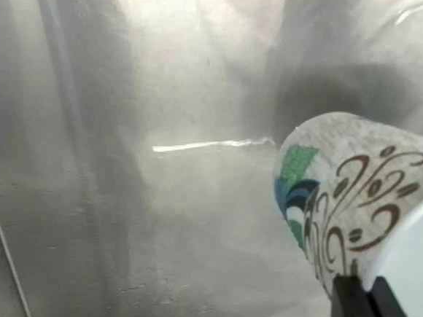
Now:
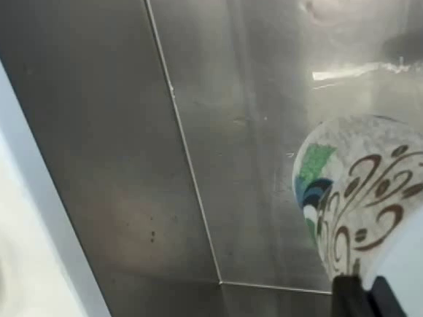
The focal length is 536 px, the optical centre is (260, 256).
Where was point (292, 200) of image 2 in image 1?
[147, 299]
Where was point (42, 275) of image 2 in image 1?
out of view
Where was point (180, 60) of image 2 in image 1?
out of view
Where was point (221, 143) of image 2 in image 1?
[51, 233]
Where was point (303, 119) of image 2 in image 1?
[159, 201]
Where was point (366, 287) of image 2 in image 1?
on the gripper
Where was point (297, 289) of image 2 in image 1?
out of view
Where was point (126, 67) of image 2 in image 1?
out of view
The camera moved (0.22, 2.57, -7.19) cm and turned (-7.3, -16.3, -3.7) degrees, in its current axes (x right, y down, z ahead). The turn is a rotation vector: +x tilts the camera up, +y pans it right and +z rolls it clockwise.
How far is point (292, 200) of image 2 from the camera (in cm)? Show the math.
In image 1: (147, 299)
Lens distortion: small
With the camera's turn undone = (147, 299) rotated by (7.3, 16.3, 3.7) degrees = (301, 228)
Parallax in y = 228 - 200 = 28 px
Pixels from centre = 228 - 256 = -28 px
Depth = (focal length * move down - pixels from centre * move ahead) / parallax = (536 * 2.57 - (-28) * (-7.19)) / 28 = (1377.52 - 201.32) / 28 = 1176.2 / 28 = 42.0 cm
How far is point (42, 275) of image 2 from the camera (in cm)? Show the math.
In image 1: out of view, so can't triangulate
Estimated depth: about 31.0 cm
